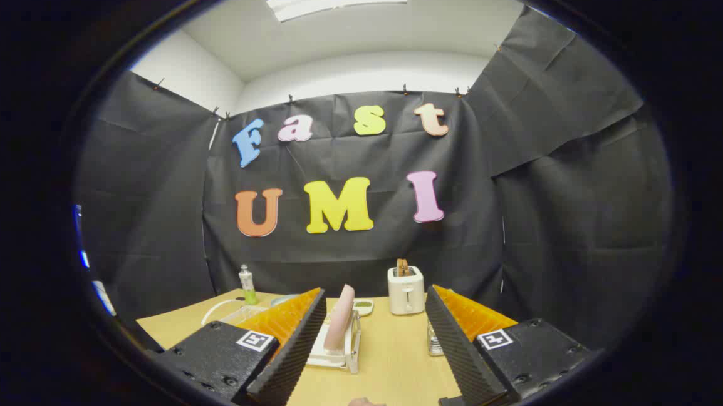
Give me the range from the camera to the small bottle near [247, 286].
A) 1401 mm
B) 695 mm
B
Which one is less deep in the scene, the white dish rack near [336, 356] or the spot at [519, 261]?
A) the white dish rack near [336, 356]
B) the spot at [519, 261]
A
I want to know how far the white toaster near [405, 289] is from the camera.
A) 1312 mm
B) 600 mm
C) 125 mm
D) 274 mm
B
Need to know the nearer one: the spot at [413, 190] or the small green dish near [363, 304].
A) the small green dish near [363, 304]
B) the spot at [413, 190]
A
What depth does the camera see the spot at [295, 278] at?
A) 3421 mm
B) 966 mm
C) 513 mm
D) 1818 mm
B
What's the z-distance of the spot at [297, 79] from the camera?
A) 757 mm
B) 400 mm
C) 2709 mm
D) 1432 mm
D
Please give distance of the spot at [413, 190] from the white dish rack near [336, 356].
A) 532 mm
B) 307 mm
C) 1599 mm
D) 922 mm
D
